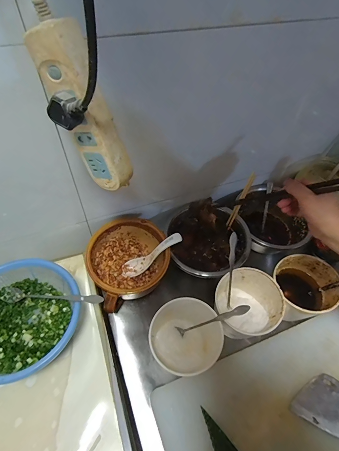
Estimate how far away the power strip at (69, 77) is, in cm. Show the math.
Opposite edges: (45, 20), (118, 189)
True size across the line of sight ~ 19.5 cm
Apparent size = sqrt((118 - 45)**2 + (189 - 20)**2) = 184 px
Focal length ~ 270 px
Distance from the camera = focal length * true size / apparent size = 270 * 19.5 / 184 = 28.6 cm
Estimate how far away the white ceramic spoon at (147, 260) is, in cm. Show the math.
Opposite edges: (122, 275), (182, 238)
True size across the line of sight ~ 13.5 cm
Apparent size = sqrt((182 - 122)**2 + (275 - 238)**2) = 70 px
Distance from the camera = focal length * true size / apparent size = 270 * 13.5 / 70 = 52.1 cm
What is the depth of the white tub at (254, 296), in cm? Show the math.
Opposite edges: (247, 267), (247, 338)
True size across the line of sight ~ 13.1 cm
Apparent size = 338 - 267 = 71 px
Distance from the camera = focal length * true size / apparent size = 270 * 13.1 / 71 = 49.8 cm
